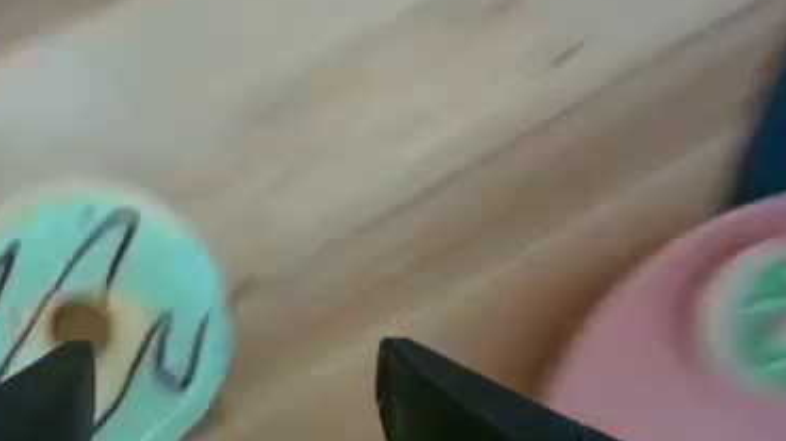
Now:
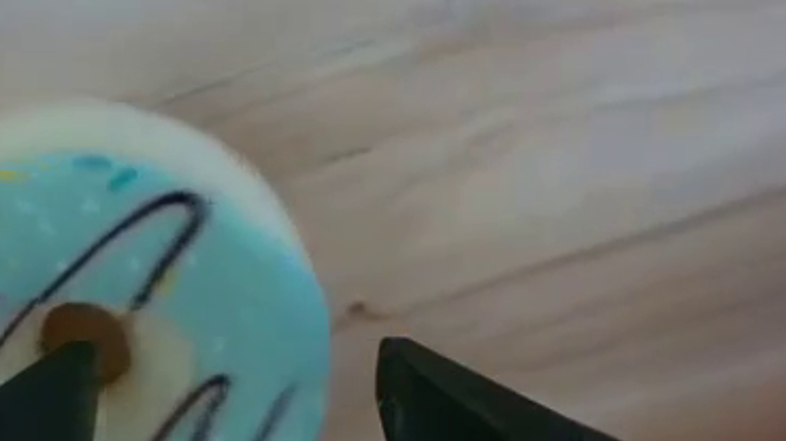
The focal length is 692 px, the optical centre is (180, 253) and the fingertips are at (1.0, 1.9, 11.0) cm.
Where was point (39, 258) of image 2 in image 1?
[48, 265]
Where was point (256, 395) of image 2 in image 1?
[186, 326]
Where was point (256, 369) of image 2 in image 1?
[182, 310]
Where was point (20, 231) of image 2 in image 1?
[34, 250]
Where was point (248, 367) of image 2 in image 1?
[178, 309]
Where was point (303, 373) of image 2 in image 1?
[211, 309]
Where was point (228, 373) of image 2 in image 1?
[168, 312]
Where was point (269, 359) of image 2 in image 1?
[188, 303]
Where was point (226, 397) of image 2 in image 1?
[170, 330]
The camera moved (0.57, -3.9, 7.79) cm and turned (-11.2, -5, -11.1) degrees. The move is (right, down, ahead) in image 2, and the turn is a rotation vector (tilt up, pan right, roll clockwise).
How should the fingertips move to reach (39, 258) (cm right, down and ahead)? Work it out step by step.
Same point in image 1: (48, 265)
Lens distortion: small
Without the rotation = (48, 265) rotated by (11.2, 5, 11.1) degrees = (121, 110)
Shift in y = 110 − 258 = -148 px
Pixels from centre = 110 − 253 = -143 px
Depth = (focal length × move down − pixels from centre × move ahead) / shift = (692 × (-3.9) − (-143) × 7.79) / (-148) = (-2698.8 − (-1113.97)) / (-148) = -1584.83 / (-148) = 10.7 cm
Right of the camera = (x − centre x) × depth / focal length = (39 − 180) × 10.7 / 692 = -2.2 cm
Down from the camera = (y − centre y) × depth / focal length = (258 − 253) × 10.7 / 692 = 0.1 cm
From the fingertips = (right, down, depth) − fingertips = (-2.2, 0.1, 10.7) − (1.0, 1.9, 11.0) = (-3.2, -1.8, -0.3) cm
Between the fingers? no
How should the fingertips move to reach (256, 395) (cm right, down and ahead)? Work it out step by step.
Same point in image 1: (186, 326)
Lens distortion: small
Without the rotation = (186, 326) rotated by (11.2, 5, 11.1) degrees = (245, 197)
Shift in y = 197 − 395 = -198 px
Pixels from centre = 197 − 253 = -56 px
Depth = (focal length × move down − pixels from centre × move ahead) / shift = (692 × (-3.9) − (-56) × 7.79) / (-198) = (-2698.8 − (-436.24)) / (-198) = -2262.56 / (-198) = 11.4 cm
Right of the camera = (x − centre x) × depth / focal length = (256 − 180) × 11.4 / 692 = 1.3 cm
Down from the camera = (y − centre y) × depth / focal length = (395 − 253) × 11.4 / 692 = 2.3 cm
From the fingertips = (right, down, depth) − fingertips = (1.3, 2.3, 11.4) − (1.0, 1.9, 11.0) = (0.3, 0.4, 0.4) cm
Between the fingers? yes
